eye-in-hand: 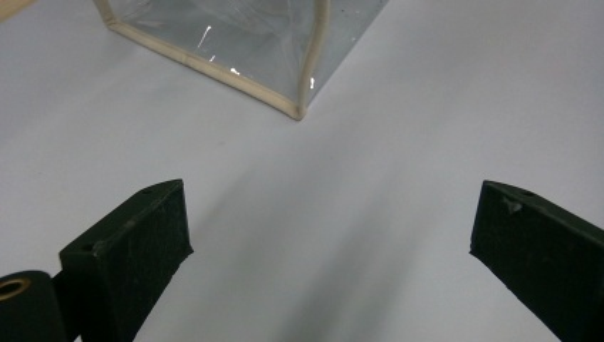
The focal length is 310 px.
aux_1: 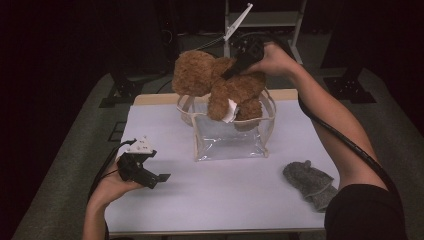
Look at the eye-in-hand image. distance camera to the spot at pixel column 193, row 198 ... 21.5 cm
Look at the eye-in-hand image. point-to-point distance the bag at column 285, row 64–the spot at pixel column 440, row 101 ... 13.2 cm
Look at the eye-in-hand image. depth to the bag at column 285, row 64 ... 26.5 cm
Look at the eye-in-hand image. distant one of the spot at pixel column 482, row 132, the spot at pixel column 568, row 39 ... the spot at pixel column 568, row 39
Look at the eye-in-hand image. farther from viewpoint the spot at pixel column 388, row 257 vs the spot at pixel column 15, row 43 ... the spot at pixel column 15, row 43
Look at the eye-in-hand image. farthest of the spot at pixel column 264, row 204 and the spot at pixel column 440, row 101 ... the spot at pixel column 440, row 101
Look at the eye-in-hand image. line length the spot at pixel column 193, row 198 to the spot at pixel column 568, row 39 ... 35.2 cm
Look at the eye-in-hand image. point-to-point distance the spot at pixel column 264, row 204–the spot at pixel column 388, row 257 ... 8.9 cm
